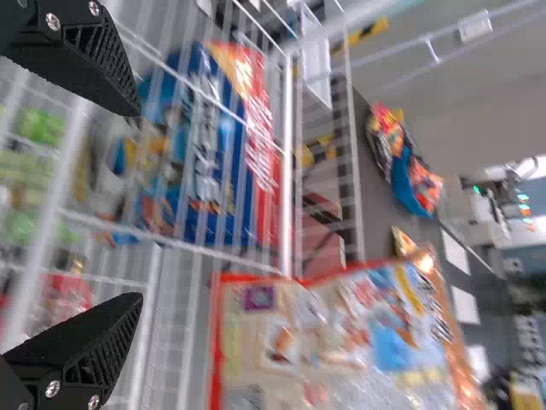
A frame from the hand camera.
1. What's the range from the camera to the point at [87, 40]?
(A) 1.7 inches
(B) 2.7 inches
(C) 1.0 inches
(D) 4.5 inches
D
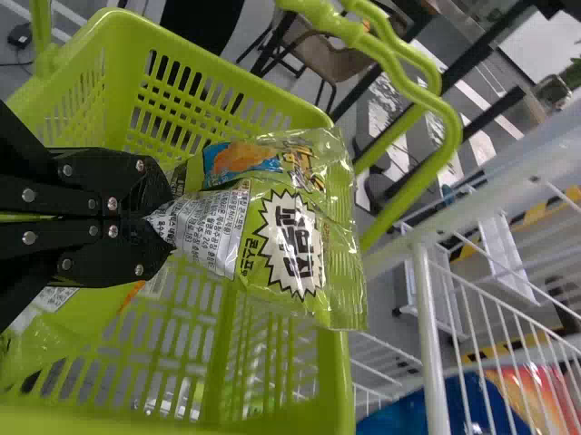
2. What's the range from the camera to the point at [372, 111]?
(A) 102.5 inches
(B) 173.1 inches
A
